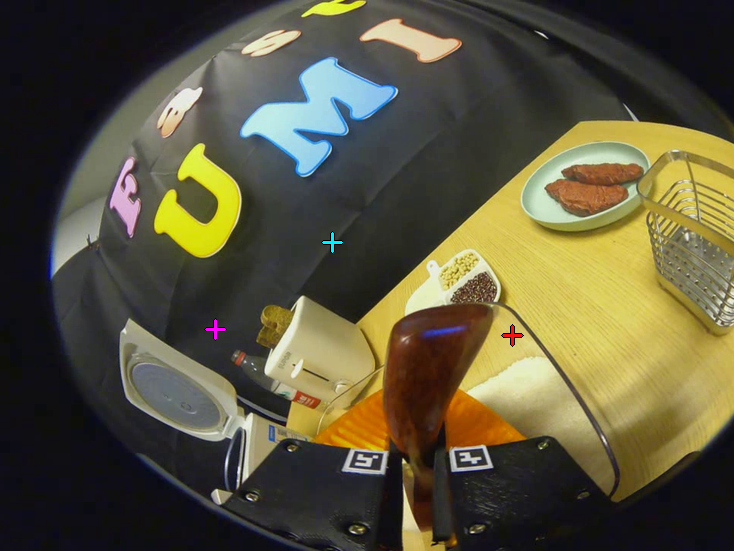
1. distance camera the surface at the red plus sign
20.6 centimetres.
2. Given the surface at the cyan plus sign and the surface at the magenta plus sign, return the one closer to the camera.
The surface at the cyan plus sign.
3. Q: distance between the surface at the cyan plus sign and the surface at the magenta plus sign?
52.3 centimetres.
